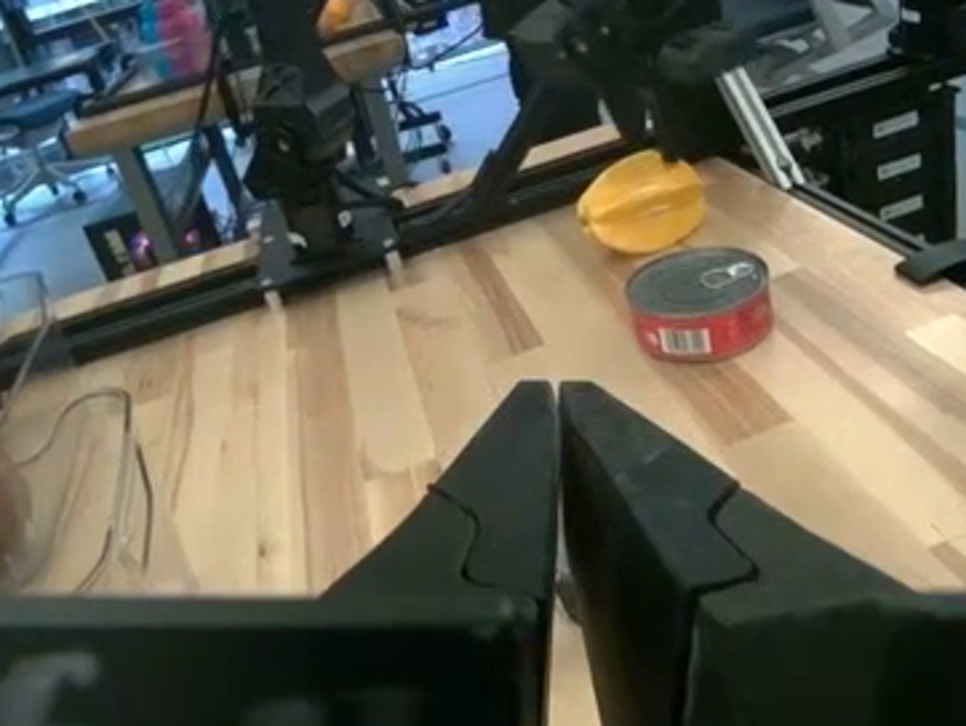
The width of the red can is 8 cm.
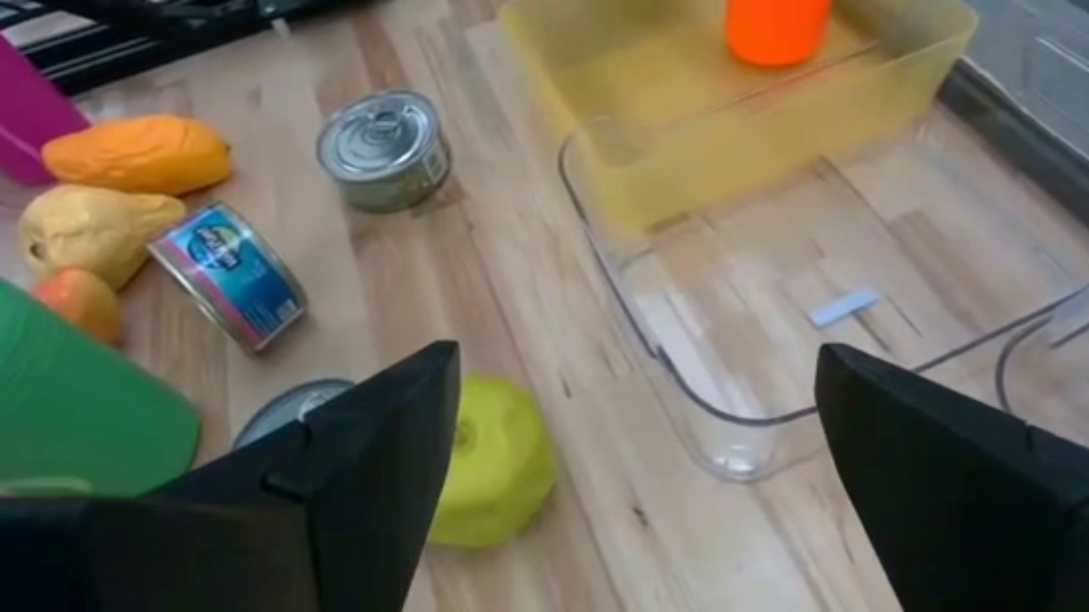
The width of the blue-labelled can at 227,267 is 4 cm.
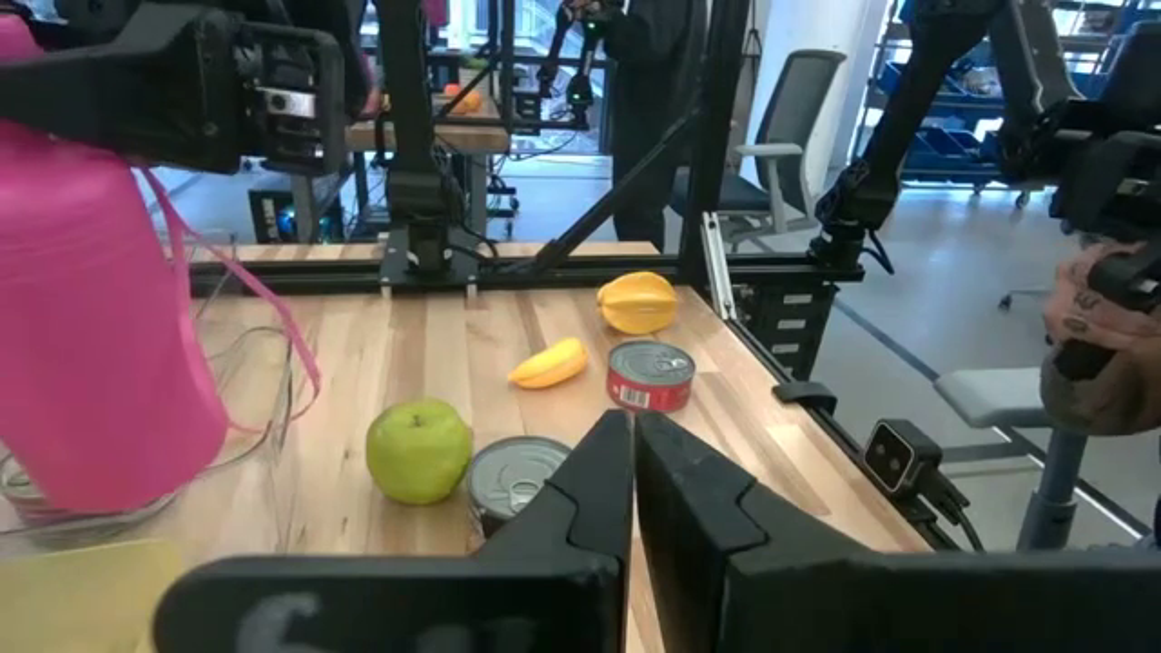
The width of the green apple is 7 cm.
